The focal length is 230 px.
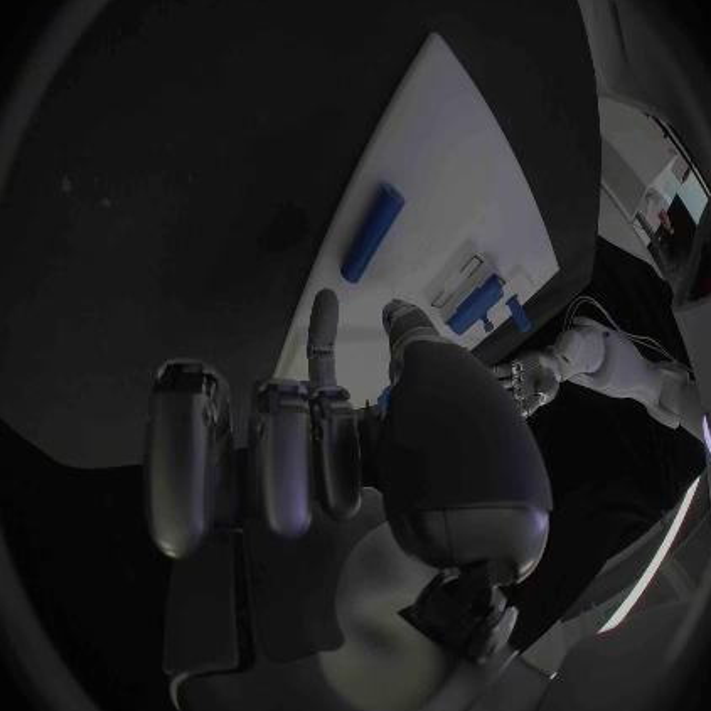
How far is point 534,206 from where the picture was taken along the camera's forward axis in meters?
0.152

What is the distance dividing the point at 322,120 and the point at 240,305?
0.105 meters

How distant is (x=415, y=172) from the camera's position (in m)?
0.106

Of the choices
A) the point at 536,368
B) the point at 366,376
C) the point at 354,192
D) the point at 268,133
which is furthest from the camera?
the point at 536,368

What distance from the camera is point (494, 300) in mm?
191

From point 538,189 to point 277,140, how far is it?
203mm

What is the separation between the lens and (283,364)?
0.209 metres

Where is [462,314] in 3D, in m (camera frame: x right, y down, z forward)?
(0.107, -0.033, 0.211)

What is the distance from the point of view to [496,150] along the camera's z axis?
0.341 feet

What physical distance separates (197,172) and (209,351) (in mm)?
117

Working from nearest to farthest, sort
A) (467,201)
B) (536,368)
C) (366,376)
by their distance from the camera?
(467,201), (366,376), (536,368)

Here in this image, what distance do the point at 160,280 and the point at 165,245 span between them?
0.022 m

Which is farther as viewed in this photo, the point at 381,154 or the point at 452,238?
the point at 452,238

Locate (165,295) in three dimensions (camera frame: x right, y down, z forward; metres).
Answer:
(-0.118, -0.030, 0.111)

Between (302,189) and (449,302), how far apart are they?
161 millimetres

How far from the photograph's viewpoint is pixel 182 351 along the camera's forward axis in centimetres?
14.8

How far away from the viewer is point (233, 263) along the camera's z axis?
0.384 feet

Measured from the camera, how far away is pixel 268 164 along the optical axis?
0.281 ft

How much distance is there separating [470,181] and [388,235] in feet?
0.206

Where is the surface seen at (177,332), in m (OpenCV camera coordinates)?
(-0.128, -0.013, 0.134)

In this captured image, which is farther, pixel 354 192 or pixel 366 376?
pixel 366 376

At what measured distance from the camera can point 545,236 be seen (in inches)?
7.69

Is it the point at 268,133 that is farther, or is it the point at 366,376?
the point at 366,376
